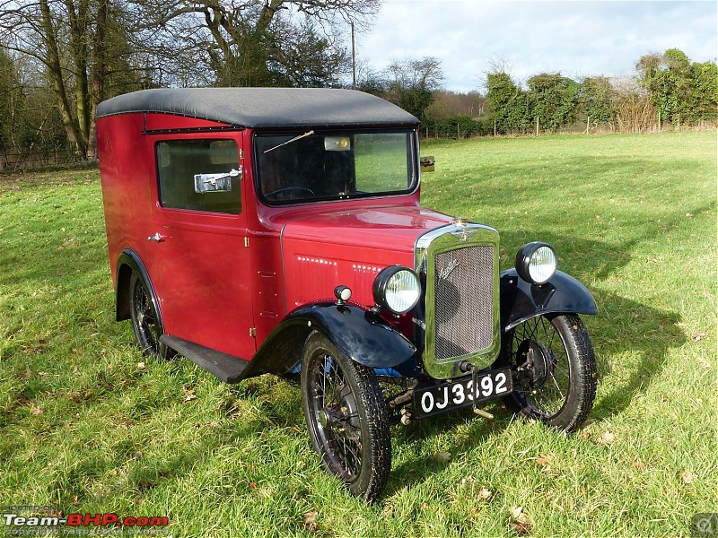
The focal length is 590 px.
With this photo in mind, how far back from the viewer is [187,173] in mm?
4191

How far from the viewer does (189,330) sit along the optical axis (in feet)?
14.7

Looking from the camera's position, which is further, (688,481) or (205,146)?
(205,146)

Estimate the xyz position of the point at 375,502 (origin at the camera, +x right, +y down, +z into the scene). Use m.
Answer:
(0.08, 1.15, 2.92)

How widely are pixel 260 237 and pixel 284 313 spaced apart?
1.67ft

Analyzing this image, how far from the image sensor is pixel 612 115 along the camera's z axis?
113 feet

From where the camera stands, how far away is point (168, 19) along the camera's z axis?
826 inches

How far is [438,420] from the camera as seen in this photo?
375cm

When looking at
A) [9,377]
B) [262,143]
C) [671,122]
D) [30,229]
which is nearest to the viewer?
[262,143]

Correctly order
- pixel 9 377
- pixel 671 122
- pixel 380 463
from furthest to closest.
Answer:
pixel 671 122, pixel 9 377, pixel 380 463

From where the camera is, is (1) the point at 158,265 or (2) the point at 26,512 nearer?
(2) the point at 26,512

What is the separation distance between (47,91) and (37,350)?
72.4ft

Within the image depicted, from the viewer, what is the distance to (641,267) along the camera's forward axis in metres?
6.89

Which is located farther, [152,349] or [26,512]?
[152,349]

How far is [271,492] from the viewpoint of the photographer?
3.04m

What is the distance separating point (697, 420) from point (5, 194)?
15.0m

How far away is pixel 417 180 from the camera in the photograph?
4371mm

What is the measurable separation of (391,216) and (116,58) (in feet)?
63.4

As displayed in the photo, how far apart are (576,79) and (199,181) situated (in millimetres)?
36214

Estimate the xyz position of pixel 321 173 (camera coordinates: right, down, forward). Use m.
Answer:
(-0.25, -0.63, 3.95)

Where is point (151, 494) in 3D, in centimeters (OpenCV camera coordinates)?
(-107, 116, 305)

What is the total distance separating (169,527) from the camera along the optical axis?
2.82m

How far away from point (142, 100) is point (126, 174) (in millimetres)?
698
